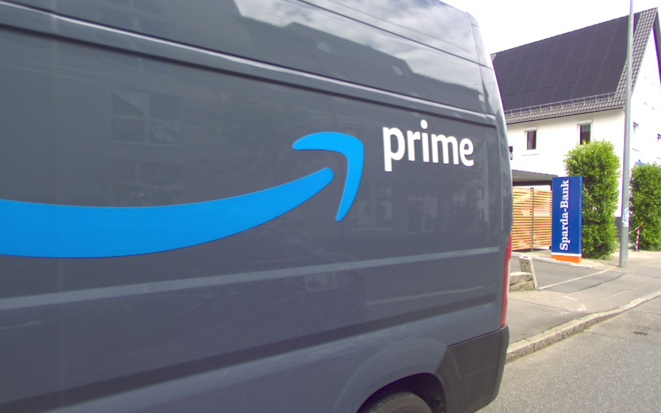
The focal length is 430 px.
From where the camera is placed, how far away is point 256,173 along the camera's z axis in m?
1.51

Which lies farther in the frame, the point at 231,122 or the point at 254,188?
the point at 254,188

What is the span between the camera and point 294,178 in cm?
169

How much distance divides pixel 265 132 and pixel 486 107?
1.45 metres

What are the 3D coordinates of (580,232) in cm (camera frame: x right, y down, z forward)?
(734, 72, 1255)

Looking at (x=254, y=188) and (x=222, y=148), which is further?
(x=254, y=188)

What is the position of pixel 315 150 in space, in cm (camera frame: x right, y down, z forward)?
(-7, -23, 189)

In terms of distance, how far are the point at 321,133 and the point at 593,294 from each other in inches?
329

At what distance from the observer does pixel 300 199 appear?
5.97 ft

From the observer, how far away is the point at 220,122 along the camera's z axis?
1385mm

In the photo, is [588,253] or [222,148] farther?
[588,253]

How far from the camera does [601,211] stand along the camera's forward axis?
1341cm

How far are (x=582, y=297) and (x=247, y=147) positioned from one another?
318 inches

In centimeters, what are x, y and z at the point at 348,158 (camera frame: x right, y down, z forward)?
(8, -21, 198)

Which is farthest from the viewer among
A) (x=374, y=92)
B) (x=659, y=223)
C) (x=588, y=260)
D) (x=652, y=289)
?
(x=659, y=223)

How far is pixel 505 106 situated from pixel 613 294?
24.8 ft

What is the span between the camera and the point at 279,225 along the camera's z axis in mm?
1586

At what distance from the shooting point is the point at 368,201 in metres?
1.78

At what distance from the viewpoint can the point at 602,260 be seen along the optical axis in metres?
12.7

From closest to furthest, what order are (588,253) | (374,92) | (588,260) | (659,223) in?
(374,92) < (588,260) < (588,253) < (659,223)

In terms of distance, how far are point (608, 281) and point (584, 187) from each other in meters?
4.78

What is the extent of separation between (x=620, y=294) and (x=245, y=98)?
911cm

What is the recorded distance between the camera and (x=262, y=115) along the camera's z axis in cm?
148
